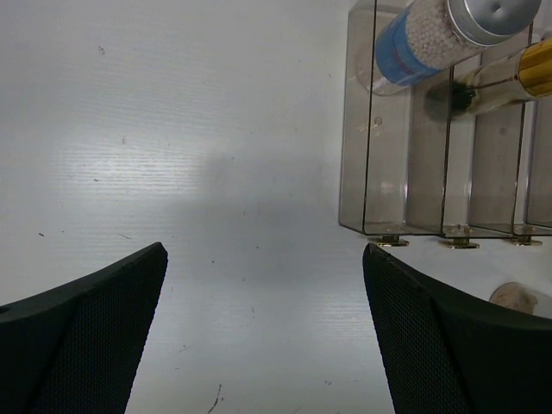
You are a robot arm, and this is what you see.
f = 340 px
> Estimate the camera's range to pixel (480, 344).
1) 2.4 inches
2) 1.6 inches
1
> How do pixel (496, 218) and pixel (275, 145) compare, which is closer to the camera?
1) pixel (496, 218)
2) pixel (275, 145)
2
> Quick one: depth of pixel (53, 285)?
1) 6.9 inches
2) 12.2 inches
2
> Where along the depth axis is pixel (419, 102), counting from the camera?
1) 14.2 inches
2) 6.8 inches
1
